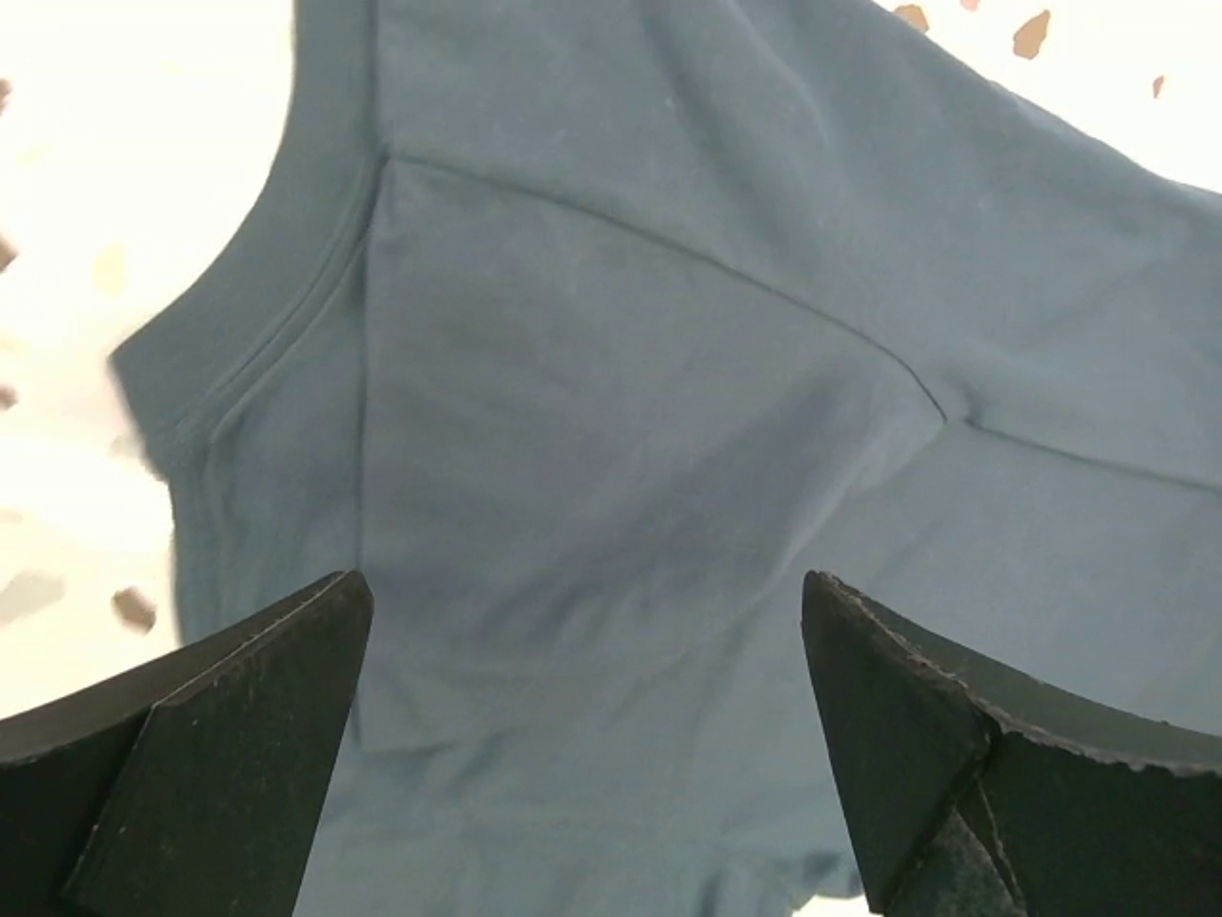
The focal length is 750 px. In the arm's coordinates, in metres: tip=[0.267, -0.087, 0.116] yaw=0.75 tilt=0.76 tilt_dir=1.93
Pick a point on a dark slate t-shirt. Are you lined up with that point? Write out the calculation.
Dark slate t-shirt: pixel (642, 314)
Going straight down, the gripper lands at: (488, 495)
Error right in the picture: about 0.052 m
Error up in the picture: about 0.059 m
Picture right, in the arm's axes = (cos(yaw), sin(yaw)) = (cos(0.75), sin(0.75)) = (0.732, 0.682)
Picture up, in the arm's axes = (-sin(yaw), cos(yaw)) = (-0.682, 0.732)
Move = error right * picture right + error up * picture up = 0.052 * (0.732, 0.682) + 0.059 * (-0.682, 0.732) = (-0.002, 0.079) m
Target = tip + move = (0.267, -0.087) + (-0.002, 0.079) = (0.265, -0.008) m
Length of the move = sqrt((-0.002)^2 + 0.079^2) = 0.079 m
Lined up (within 0.02 m)? 0.079 >= 0.02, so no
